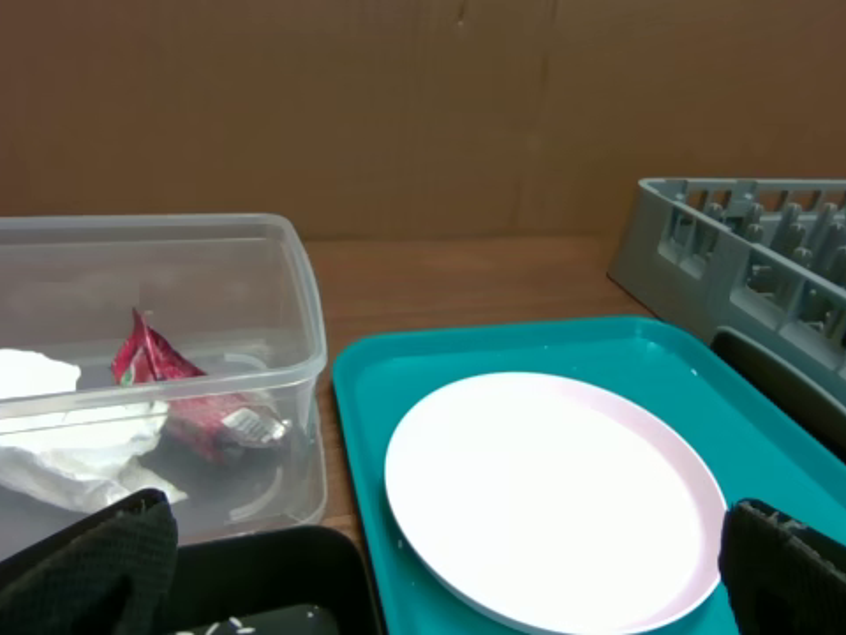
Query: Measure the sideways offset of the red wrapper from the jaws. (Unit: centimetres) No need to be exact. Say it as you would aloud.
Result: Ten centimetres left.
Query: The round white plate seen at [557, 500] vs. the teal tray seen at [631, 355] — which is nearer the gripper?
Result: The round white plate.
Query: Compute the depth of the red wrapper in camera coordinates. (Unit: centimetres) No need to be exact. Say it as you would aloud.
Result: Twenty-four centimetres.
